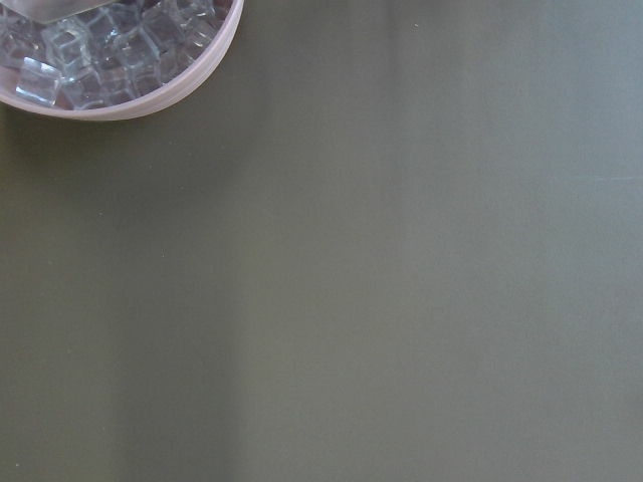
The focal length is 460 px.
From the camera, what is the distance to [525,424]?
37.2 cm

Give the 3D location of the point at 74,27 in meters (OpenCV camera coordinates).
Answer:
(-0.161, -0.138, 0.301)

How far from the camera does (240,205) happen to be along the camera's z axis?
0.364 meters

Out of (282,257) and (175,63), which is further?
(282,257)

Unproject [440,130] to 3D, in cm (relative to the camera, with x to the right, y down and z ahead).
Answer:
(9.4, -8.7, 37.1)

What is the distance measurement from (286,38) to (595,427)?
398 millimetres

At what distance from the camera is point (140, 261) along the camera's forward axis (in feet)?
1.183

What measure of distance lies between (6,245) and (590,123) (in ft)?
1.545

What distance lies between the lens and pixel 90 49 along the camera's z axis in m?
0.308

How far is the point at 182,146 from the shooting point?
1.189 feet

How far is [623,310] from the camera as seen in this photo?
0.376 metres

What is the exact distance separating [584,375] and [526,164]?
0.176 metres

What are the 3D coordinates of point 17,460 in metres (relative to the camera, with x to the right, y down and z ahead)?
(-0.235, 0.170, 0.356)

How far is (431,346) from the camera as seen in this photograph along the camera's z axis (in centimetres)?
36.9

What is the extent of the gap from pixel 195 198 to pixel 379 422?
0.228 m

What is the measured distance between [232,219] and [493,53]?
0.247 meters

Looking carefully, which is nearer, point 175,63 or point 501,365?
point 175,63

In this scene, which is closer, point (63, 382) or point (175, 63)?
point (175, 63)

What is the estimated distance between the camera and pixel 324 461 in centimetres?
36.5

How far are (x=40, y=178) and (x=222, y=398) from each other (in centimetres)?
22.1

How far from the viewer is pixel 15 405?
0.356 metres
